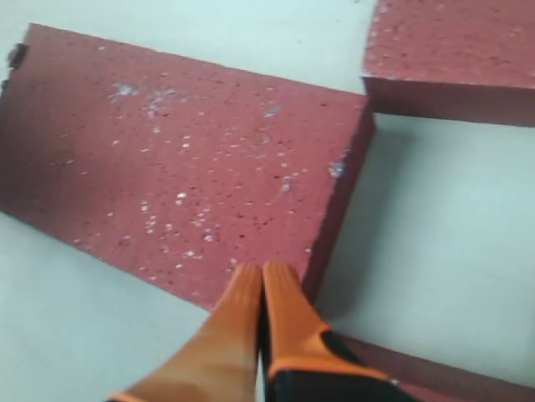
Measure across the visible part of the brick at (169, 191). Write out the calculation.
True size ≈ 12.3 cm
Edge pixels: (150, 282), (198, 61)
Size in the image = √((198 - 150)² + (282 - 61)²) = 226 px
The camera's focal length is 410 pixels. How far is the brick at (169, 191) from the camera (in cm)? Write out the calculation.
Distance = focal length · true size / size in the image = 410 · 12.3 / 226 = 22.3 cm
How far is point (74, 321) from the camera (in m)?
0.272
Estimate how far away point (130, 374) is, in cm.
25.3
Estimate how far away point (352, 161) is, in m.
0.206
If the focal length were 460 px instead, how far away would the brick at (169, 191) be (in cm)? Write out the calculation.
Distance = focal length · true size / size in the image = 460 · 12.3 / 226 = 25.0 cm
